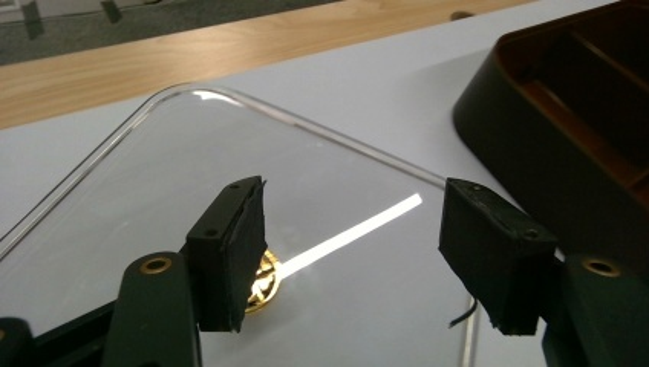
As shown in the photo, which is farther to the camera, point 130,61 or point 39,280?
point 130,61

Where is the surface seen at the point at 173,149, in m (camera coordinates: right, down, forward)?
(-0.101, -0.023, 0.222)

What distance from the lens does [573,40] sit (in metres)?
0.28

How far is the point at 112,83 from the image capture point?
277 millimetres

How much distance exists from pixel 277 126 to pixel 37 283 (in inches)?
6.50

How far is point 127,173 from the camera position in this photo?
0.21 meters

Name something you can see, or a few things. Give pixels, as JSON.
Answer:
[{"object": "clear lid", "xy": [153, 176]}, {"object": "small gold-coloured fitting", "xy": [262, 279]}]

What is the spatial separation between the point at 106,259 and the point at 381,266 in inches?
6.13

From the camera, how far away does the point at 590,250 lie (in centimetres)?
20.6

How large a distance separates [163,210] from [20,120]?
157 millimetres

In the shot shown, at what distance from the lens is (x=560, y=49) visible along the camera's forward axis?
11.49 inches

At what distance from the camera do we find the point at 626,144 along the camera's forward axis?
0.28 meters

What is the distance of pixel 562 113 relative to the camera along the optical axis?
0.30m

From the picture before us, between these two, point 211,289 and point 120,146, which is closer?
point 211,289

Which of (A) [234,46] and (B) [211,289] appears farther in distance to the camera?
(A) [234,46]

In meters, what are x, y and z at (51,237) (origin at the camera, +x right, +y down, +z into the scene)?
(-0.151, 0.030, 0.181)

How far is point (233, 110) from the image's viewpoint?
246mm

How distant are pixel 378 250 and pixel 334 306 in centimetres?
4.5
